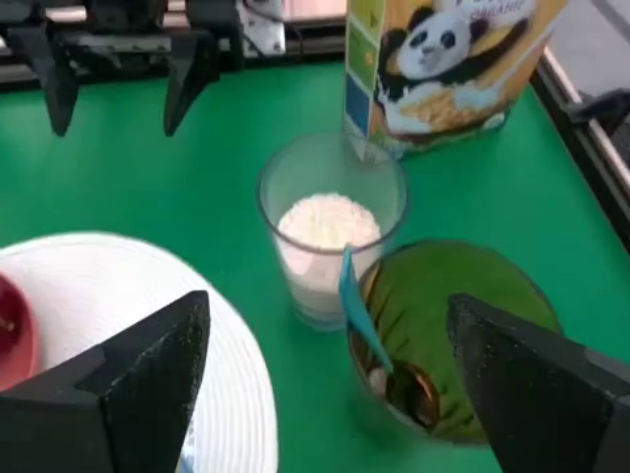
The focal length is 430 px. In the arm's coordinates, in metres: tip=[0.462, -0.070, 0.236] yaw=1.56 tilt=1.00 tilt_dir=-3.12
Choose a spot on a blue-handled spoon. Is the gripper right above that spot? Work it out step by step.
Blue-handled spoon: pixel (361, 315)
Going straight down, the gripper lands at: (319, 462)
Error right in the image ≈ 0.019 m
Error up in the image ≈ 0.034 m
Image right, in the arm's axes = (cos(yaw), sin(yaw)) = (cos(1.56), sin(1.56)) = (0.011, 1.000)
Image up, in the arm's axes = (-sin(yaw), cos(yaw)) = (-1.000, 0.011)
Move = error right · image right + error up · image up = 0.019 · (0.011, 1.000) + 0.034 · (-1.000, 0.011) = (-0.034, 0.019) m
Goal = tip + move = (0.462, -0.070) + (-0.034, 0.019) = (0.428, -0.051) m
Length of the move = √((-0.034)² + 0.019²) = 0.039 m
Lined up (within 0.02 m)? 0.039 ≥ 0.02, so no
